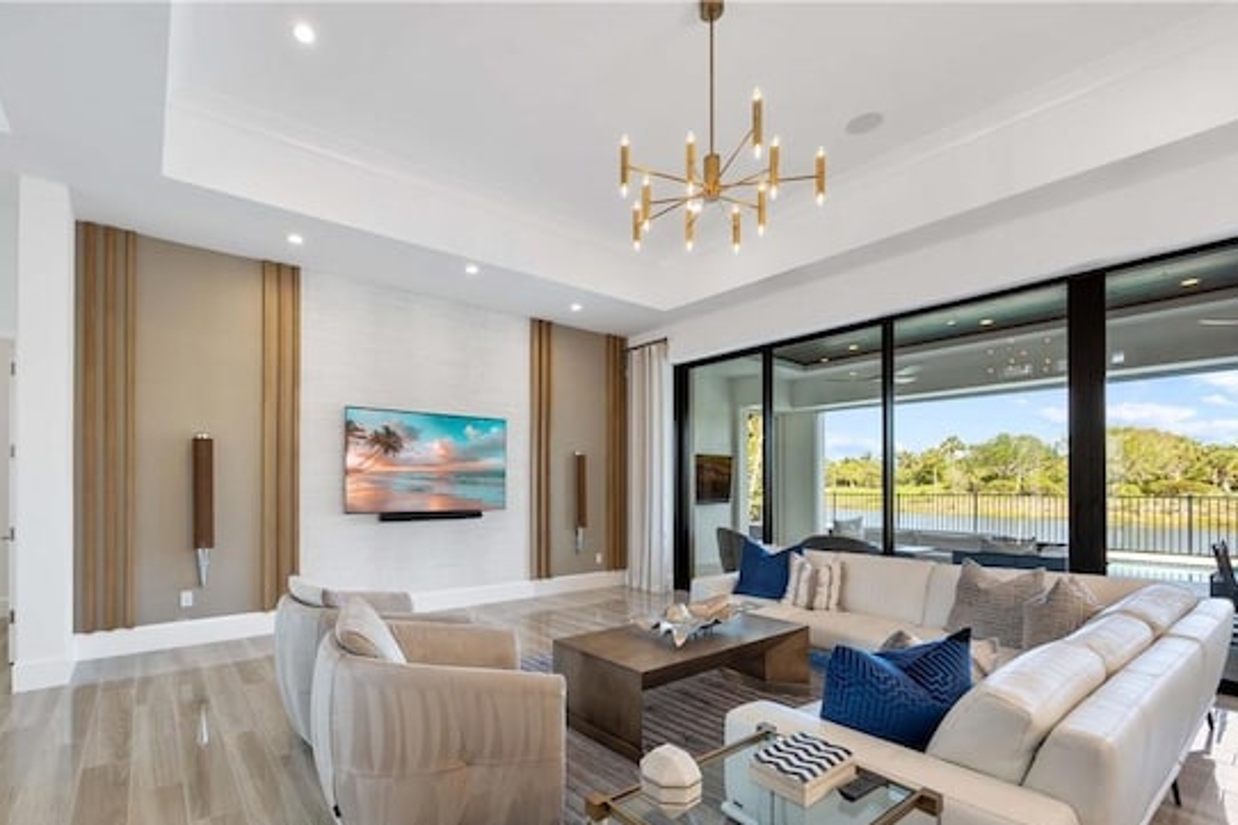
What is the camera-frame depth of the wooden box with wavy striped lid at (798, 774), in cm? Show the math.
Edge pixels: (751, 767), (857, 767)
Physical size across the line of sight: about 27.0 cm
Size in the image = 857 - 751 = 106 px
Focal length: about 570 px
Depth = focal length * physical size / size in the image = 570 * 27.0 / 106 = 145.2 cm
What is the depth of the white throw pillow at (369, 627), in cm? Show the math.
Edge pixels: (335, 642), (398, 642)
Physical size across the line of sight: about 22.0 cm
Size in the image = 398 - 335 = 63 px
Depth = focal length * physical size / size in the image = 570 * 22.0 / 63 = 199.0 cm
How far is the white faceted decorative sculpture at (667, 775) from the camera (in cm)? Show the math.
Edge pixels: (670, 743), (670, 816)
Physical size across the line of sight: about 18.5 cm
Size in the image = 816 - 743 = 73 px
Depth = focal length * physical size / size in the image = 570 * 18.5 / 73 = 144.5 cm
